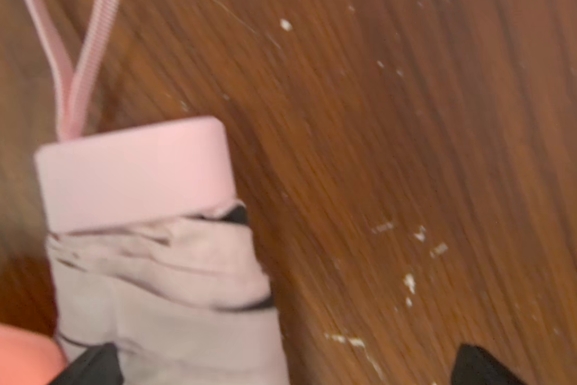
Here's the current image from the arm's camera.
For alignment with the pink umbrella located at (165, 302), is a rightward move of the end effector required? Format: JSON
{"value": false}
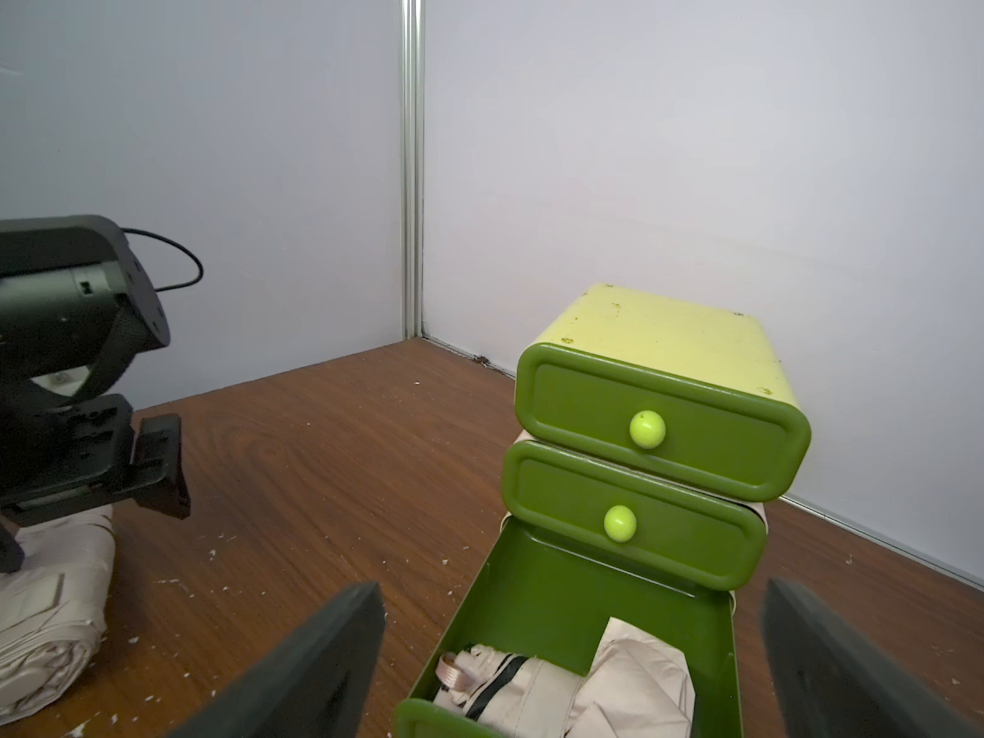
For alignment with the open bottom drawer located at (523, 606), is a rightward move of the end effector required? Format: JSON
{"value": false}
